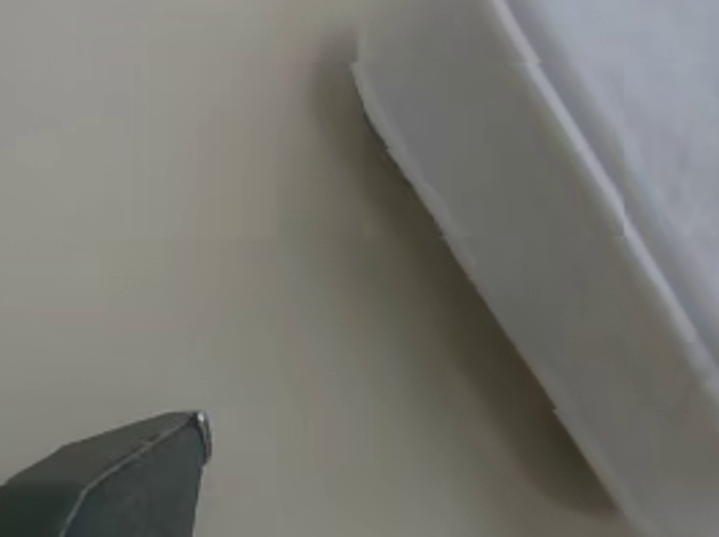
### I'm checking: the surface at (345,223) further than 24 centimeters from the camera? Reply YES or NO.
NO

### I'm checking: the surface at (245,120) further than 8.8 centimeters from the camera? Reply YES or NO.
YES

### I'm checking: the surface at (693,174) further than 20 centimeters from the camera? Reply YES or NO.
NO

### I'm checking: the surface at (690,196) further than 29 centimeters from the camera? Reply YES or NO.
NO

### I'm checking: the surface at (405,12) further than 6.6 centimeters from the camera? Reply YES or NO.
YES

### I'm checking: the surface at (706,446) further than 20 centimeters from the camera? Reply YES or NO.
NO

